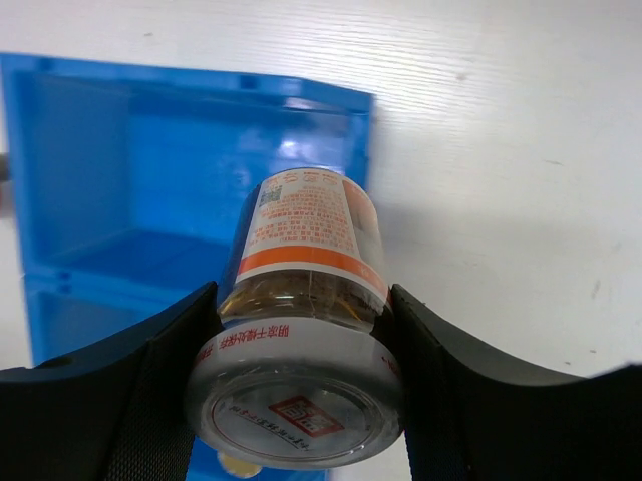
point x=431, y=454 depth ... 8.7 centimeters
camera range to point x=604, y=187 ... 29.7 centimeters
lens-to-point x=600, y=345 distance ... 32.8 centimeters
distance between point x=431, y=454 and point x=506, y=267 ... 27.4 centimeters
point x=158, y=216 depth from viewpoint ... 37.5 centimeters
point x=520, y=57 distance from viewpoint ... 28.6 centimeters
